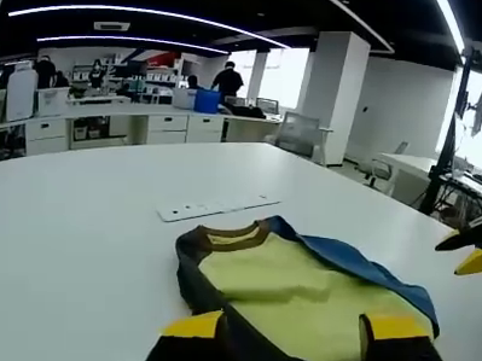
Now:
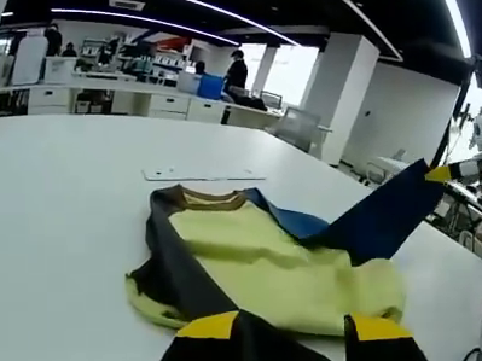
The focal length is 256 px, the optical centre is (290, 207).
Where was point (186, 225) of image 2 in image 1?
[218, 272]
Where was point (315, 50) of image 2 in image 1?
[306, 50]
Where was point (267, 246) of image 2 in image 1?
[301, 283]
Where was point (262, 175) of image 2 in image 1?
[277, 198]
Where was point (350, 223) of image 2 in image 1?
moved
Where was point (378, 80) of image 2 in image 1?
[372, 74]
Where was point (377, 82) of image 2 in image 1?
[371, 77]
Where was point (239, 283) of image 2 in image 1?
[281, 327]
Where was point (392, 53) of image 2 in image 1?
[382, 46]
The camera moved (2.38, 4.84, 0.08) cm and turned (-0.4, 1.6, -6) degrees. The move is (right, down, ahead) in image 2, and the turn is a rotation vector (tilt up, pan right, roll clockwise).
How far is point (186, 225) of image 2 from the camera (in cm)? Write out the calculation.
In image 1: (218, 272)
Lens distortion: too large to triangulate
Depth: about 31.8 cm
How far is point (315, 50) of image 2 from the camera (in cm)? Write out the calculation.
In image 1: (306, 50)
Lens distortion: too large to triangulate
Depth: about 506.7 cm
